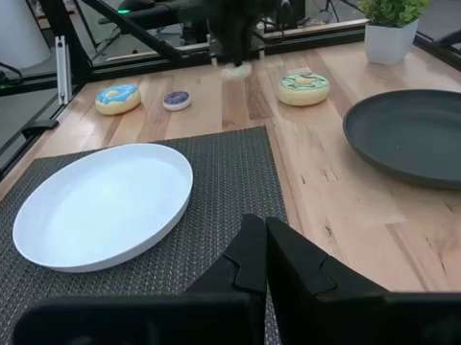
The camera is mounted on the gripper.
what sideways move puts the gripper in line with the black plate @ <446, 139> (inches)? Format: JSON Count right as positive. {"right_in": 9.4}
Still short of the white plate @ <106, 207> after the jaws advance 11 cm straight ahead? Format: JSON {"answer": true}
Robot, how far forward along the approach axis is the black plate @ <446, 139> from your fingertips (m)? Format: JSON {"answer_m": 0.263}
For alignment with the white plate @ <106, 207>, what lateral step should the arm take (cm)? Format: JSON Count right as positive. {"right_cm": -15.8}
